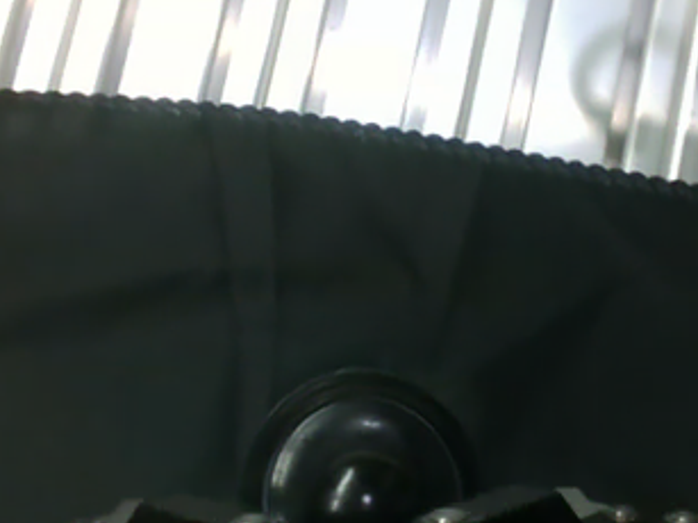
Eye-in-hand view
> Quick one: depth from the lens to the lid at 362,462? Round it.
About 10 in
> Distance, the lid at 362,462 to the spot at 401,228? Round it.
About 6 in
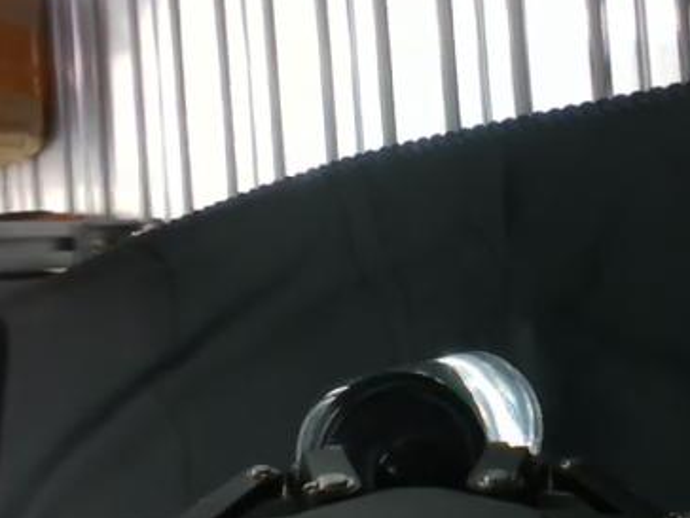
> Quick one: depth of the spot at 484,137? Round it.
About 16 in
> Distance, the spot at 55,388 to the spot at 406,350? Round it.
About 12 in
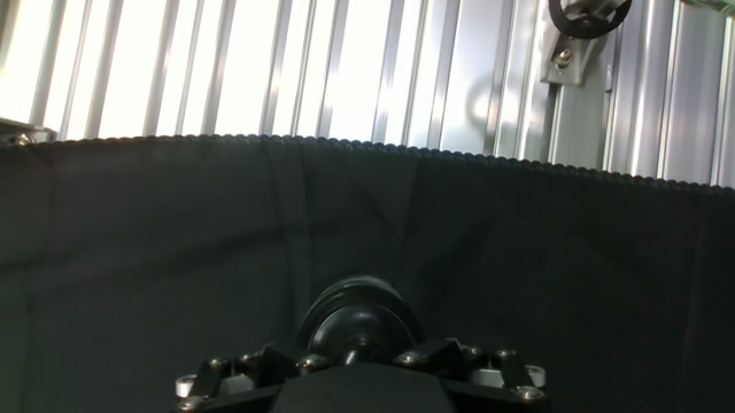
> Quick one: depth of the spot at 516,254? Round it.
About 14 in
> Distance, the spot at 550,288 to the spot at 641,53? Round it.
About 7 in
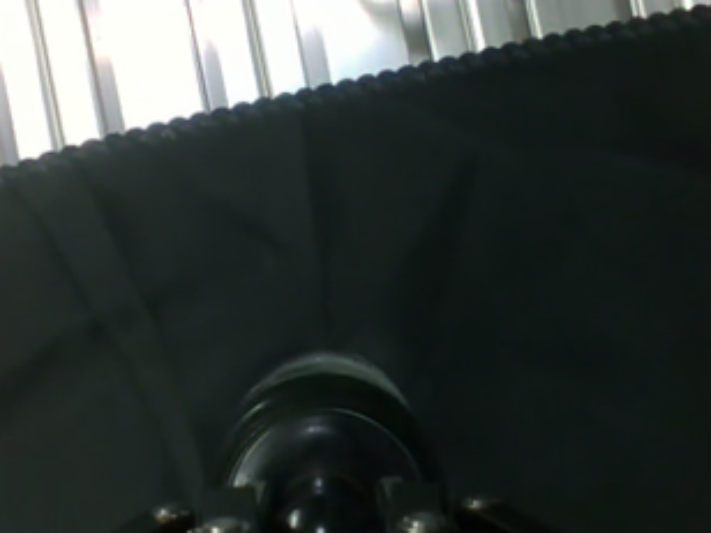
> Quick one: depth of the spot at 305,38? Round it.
About 15 in
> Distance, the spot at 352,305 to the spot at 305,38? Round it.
About 4 in
